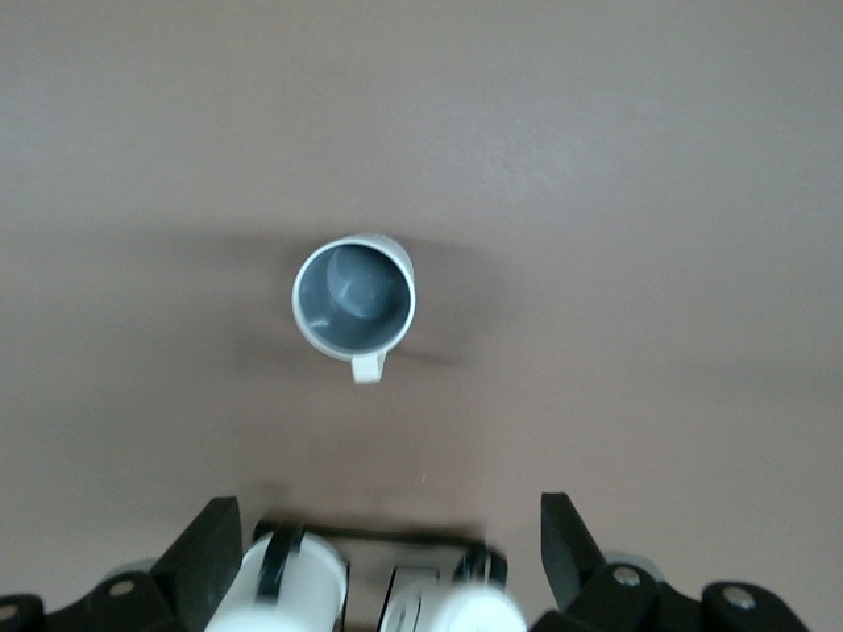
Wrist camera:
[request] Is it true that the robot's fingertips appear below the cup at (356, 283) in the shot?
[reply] yes
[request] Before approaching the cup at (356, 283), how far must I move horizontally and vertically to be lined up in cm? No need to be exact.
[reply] left by 4cm; up by 6cm
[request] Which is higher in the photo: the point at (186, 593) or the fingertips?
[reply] the fingertips
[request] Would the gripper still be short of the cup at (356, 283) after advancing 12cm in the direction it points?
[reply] yes
